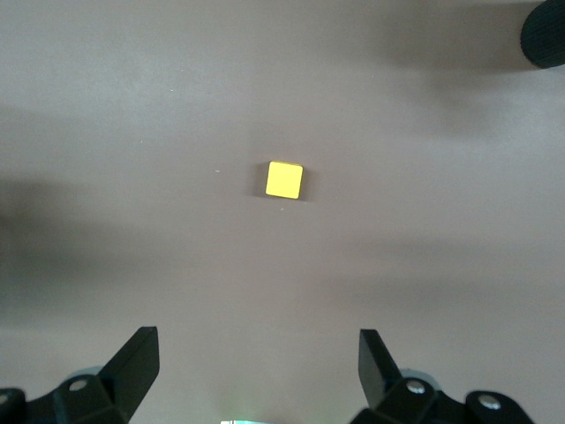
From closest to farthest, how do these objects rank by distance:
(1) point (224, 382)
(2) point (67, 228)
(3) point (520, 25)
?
(3) point (520, 25), (2) point (67, 228), (1) point (224, 382)

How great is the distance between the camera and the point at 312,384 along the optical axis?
63.6cm

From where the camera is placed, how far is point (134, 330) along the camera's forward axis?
0.618m

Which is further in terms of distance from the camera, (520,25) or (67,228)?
(67,228)

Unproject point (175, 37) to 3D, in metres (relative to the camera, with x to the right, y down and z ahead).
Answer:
(-0.168, -0.271, 0.522)

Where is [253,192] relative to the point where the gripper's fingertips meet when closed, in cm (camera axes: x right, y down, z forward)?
(-4.0, -9.5, 40.4)

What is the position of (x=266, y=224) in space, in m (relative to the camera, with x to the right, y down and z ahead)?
(-0.031, 0.019, 0.578)

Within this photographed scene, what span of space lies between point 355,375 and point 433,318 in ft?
0.583

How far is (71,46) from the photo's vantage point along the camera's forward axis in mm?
525

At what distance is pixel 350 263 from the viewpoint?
590 mm

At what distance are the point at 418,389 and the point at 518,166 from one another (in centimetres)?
58.3

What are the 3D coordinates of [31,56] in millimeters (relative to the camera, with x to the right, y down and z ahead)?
(-396, -244, 529)

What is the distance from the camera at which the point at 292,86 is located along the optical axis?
534 mm

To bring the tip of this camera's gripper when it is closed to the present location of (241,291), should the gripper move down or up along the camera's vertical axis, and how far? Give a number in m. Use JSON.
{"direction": "down", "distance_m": 0.077}

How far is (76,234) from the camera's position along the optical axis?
1.915ft

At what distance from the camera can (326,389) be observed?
638 millimetres

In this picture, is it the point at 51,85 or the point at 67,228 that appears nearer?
the point at 51,85

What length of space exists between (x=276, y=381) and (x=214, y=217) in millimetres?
328

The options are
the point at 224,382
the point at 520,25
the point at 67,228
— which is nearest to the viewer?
the point at 520,25

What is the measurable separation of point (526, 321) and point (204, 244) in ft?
1.933

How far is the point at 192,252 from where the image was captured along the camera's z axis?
58.8 cm

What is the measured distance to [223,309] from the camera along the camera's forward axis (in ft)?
1.996

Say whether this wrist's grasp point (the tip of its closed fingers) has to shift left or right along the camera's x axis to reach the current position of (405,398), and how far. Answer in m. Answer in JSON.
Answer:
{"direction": "right", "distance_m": 0.046}

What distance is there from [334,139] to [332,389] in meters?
0.460

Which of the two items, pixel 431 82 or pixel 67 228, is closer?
pixel 431 82

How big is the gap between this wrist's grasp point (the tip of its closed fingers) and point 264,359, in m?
0.509

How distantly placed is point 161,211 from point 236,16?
13.02 inches
